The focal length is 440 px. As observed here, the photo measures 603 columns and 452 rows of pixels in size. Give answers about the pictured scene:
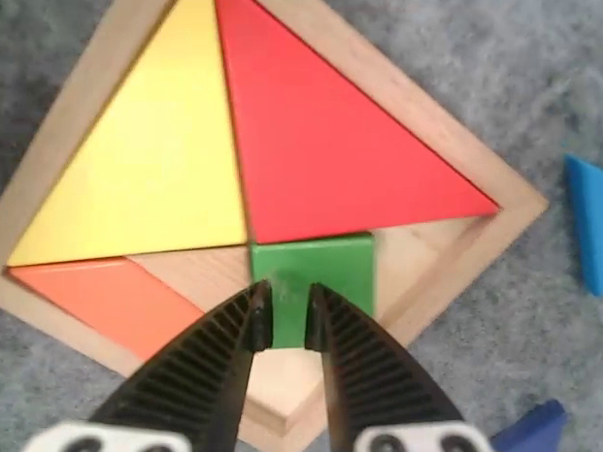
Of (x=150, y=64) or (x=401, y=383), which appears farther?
(x=150, y=64)

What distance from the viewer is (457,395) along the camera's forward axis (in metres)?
0.16

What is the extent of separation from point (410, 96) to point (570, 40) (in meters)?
0.05

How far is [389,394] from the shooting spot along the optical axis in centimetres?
8.7

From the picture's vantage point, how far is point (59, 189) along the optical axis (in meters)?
0.12

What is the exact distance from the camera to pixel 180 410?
8.1 cm

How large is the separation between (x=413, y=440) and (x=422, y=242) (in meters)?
0.07

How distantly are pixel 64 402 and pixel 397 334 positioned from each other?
120 millimetres

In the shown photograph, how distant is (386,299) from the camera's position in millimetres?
142

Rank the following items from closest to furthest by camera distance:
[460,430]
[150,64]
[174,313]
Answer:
1. [460,430]
2. [150,64]
3. [174,313]

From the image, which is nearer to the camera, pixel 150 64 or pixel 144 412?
pixel 144 412

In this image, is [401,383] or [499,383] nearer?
[401,383]

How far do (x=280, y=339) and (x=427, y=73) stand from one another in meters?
0.09

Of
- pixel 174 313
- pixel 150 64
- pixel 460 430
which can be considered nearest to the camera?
pixel 460 430

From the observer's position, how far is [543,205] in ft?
0.42

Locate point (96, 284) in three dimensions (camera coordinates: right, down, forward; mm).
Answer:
(-62, 18, 135)

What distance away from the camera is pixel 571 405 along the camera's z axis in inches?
6.57

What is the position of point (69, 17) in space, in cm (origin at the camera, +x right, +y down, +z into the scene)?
(-6.2, -5.6, 11.7)

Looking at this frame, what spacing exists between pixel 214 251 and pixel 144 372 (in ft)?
0.16

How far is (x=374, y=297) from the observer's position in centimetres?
13.9

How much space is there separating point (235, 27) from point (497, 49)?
72mm

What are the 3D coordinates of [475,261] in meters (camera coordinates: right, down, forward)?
(0.052, 0.011, 0.133)

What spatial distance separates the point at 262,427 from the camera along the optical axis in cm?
15.3
